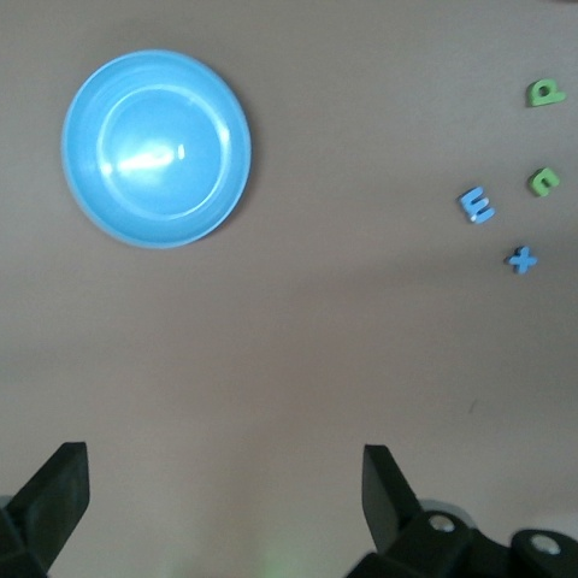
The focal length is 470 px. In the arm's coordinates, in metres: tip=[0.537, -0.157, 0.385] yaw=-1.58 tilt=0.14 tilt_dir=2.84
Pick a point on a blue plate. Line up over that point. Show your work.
Blue plate: at (158, 135)
Where the gripper would land: (259, 272)
Error right in the picture ≈ -0.106 m
Error up in the picture ≈ 0.154 m
Picture right, in the arm's axes = (cos(yaw), sin(yaw)) = (cos(-1.58), sin(-1.58)) = (-0.009, -1.000)
Picture up, in the arm's axes = (-sin(yaw), cos(yaw)) = (1.000, -0.009)
Move = error right × picture right + error up × picture up = -0.106 × (-0.009, -1.000) + 0.154 × (1.000, -0.009) = (0.155, 0.105) m
Goal = tip + move = (0.537, -0.157) + (0.155, 0.105) = (0.692, -0.052) m
Length of the move = √(0.155² + 0.105²) = 0.187 m
Lined up before the move (within 0.02 m)? 0.187 ≥ 0.02, so no
